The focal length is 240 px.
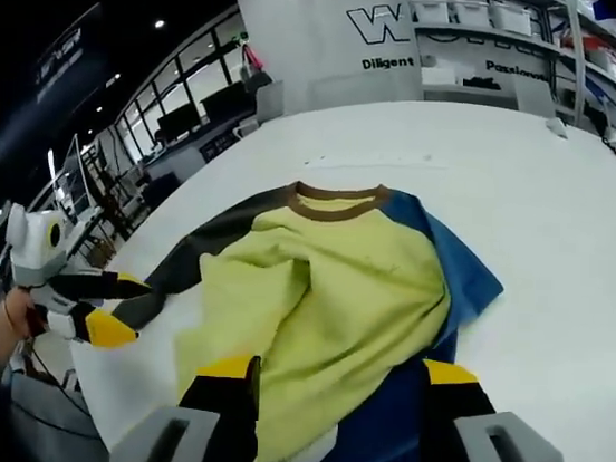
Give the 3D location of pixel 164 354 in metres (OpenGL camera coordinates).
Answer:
(-0.168, -0.132, -0.203)

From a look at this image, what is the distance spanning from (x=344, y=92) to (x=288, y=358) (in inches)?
44.62

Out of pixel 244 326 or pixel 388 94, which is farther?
pixel 388 94

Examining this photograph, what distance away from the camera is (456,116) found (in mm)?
520

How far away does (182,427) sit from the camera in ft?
0.14

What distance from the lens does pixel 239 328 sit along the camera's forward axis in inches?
6.13

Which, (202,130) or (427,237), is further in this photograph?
(202,130)

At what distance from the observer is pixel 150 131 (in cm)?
420.7

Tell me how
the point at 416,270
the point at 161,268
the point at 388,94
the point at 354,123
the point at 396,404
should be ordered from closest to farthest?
the point at 396,404, the point at 416,270, the point at 161,268, the point at 354,123, the point at 388,94

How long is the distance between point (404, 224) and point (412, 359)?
0.14 meters

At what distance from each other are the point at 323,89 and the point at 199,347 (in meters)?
1.16

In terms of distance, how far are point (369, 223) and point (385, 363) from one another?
156 millimetres

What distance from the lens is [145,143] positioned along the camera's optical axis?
436.8 cm

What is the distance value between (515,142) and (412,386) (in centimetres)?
53.9

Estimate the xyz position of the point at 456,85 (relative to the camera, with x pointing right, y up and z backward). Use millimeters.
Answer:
(1083, 1169, -1281)

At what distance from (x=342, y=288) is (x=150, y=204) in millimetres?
2833

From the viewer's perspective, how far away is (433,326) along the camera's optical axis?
0.13 m

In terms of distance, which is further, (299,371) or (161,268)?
(161,268)

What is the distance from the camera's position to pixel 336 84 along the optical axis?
972 mm

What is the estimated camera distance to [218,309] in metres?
0.17

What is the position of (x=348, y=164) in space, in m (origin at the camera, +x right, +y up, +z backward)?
(0.070, 0.119, -0.401)

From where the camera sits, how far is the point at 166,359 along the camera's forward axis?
197mm

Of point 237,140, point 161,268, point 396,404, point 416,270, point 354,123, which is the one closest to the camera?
point 396,404
